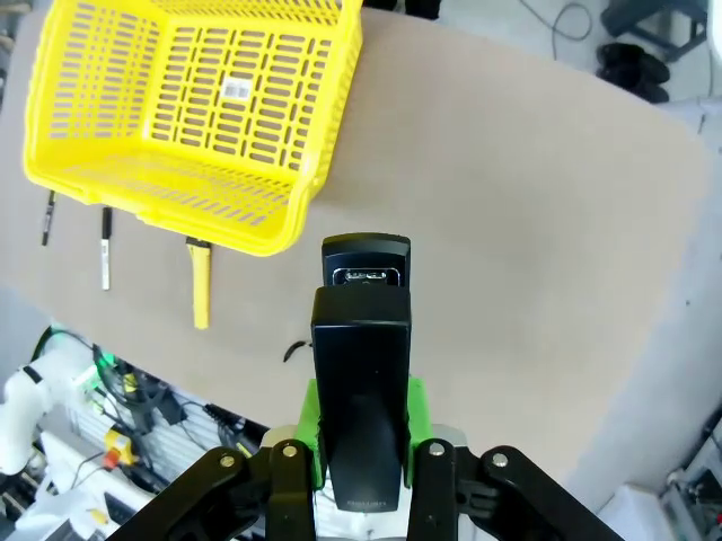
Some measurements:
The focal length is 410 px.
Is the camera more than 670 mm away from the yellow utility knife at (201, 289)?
no
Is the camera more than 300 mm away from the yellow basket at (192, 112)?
yes
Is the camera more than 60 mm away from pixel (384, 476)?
yes
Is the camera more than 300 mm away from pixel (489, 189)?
yes
